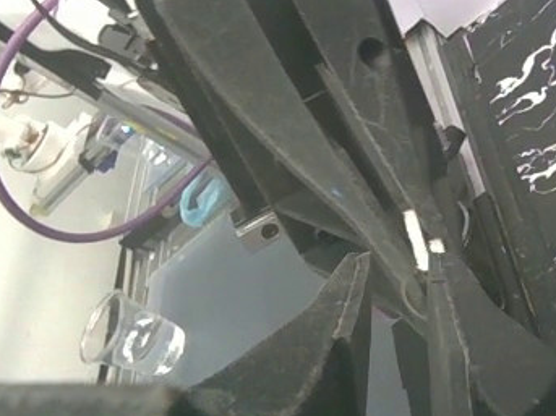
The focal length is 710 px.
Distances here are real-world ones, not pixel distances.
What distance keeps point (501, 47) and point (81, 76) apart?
0.387 meters

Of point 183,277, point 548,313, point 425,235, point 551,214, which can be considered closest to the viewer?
point 425,235

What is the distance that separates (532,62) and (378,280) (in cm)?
50.7

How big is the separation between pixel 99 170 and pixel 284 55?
1309 millimetres

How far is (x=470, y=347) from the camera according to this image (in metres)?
0.087

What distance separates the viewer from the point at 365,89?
19.0cm

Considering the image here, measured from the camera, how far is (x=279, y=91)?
0.622 ft

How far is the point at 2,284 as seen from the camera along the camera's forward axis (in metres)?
2.380

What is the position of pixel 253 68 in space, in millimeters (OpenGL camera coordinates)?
(-6, 37, -190)

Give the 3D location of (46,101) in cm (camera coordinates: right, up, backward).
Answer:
(-44.5, 21.3, -147.5)

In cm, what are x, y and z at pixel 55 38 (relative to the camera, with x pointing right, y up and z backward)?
(-15.2, 12.0, -52.1)

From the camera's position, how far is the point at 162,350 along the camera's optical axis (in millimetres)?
887

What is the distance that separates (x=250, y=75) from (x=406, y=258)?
0.064 metres

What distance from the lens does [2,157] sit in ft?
4.830

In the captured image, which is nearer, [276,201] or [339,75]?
[339,75]

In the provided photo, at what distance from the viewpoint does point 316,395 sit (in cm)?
7.4

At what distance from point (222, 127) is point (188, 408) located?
0.608 ft

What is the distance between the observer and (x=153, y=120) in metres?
0.822

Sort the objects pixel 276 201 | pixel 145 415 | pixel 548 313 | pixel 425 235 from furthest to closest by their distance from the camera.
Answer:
1. pixel 548 313
2. pixel 276 201
3. pixel 425 235
4. pixel 145 415

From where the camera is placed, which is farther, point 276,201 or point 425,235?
point 276,201

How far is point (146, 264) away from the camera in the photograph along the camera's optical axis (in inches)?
43.65

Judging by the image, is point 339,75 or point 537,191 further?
point 537,191

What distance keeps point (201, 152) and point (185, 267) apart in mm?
195
